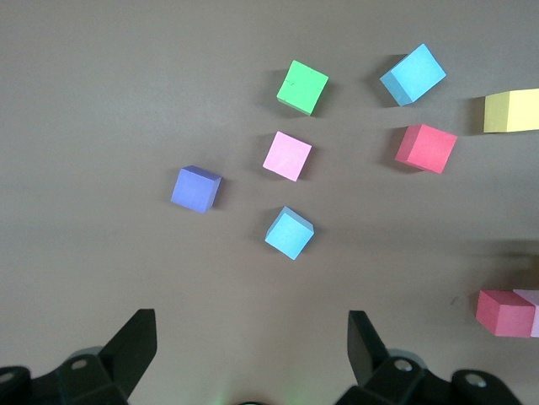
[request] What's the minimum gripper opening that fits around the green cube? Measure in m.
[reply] 0.061 m
